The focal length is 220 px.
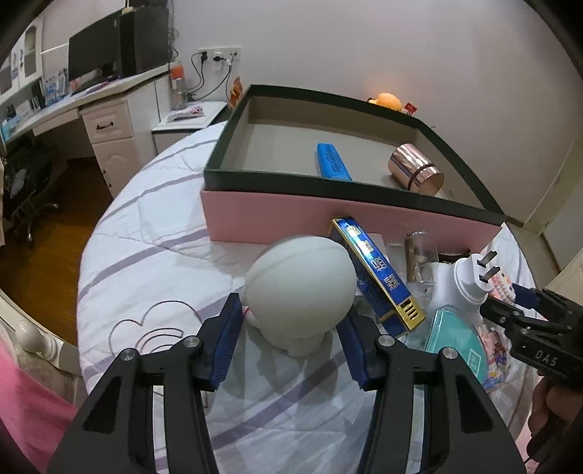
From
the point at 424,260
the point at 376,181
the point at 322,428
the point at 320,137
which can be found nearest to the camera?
the point at 322,428

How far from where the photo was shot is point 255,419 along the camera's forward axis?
88 mm

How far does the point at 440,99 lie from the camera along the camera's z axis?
97.4cm

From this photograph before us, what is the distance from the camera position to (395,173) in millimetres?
217

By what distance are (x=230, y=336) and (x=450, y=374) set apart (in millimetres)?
89

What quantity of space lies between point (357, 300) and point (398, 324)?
31 millimetres

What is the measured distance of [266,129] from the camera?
27.8cm

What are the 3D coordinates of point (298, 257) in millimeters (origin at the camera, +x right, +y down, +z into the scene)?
(5, 6, 82)

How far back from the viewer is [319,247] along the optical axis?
87mm

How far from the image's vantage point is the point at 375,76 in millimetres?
951

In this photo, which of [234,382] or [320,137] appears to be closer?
[234,382]

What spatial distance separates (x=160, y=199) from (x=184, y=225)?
4.2cm

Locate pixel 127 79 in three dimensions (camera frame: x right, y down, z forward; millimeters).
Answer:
(-682, -692, 587)

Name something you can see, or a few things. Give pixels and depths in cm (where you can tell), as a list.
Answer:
- blue case (333,161): 21.5 cm
- small glass bottle (419,252)
- white plug (464,277): 11.3 cm
- copper can (415,167): 19.0 cm
- teal case (456,339): 9.7 cm

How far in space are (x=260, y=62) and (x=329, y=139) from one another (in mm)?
1071

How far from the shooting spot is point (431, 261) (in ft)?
0.415

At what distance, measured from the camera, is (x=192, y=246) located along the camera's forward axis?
150 mm

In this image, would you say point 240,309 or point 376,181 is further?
point 376,181
